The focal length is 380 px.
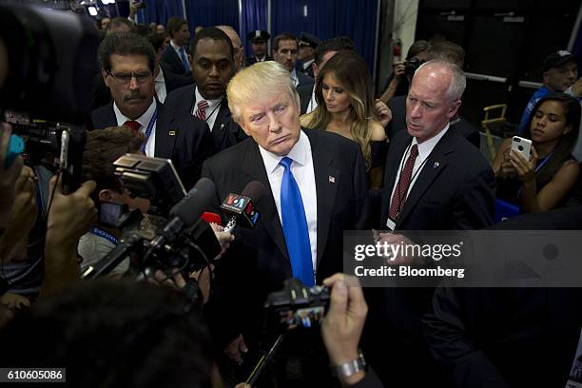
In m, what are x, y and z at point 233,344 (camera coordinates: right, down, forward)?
(-0.27, 0.70, 1.77)

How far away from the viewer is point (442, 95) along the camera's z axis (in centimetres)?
202

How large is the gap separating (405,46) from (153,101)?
295 inches

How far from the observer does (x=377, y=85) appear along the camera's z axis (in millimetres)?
9664

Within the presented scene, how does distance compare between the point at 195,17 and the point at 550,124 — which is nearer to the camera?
the point at 550,124

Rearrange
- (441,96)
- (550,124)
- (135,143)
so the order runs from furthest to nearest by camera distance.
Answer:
(550,124)
(441,96)
(135,143)

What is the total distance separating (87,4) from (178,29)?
4.02 m

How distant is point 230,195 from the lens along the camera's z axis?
4.36 feet

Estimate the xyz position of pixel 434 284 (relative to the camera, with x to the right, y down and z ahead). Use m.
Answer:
(0.75, 0.47, 2.01)

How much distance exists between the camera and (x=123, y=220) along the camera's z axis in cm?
102

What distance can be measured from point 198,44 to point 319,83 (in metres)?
1.02

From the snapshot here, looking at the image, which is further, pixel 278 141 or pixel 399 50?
pixel 399 50

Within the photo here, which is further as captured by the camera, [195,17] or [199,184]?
[195,17]

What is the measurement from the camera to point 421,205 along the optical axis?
1.93m

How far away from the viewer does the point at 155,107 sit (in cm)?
237

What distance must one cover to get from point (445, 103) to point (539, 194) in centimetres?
97

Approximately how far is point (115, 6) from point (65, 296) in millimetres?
9572

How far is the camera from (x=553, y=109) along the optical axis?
2.46 meters

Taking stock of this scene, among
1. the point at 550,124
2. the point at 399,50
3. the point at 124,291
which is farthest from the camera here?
the point at 399,50

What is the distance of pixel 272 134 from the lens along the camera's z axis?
1722 mm

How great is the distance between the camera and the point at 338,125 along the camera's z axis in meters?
2.67

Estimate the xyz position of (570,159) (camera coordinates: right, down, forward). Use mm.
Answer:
(1791, -223, 2463)

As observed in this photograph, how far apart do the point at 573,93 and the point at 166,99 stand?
3600mm
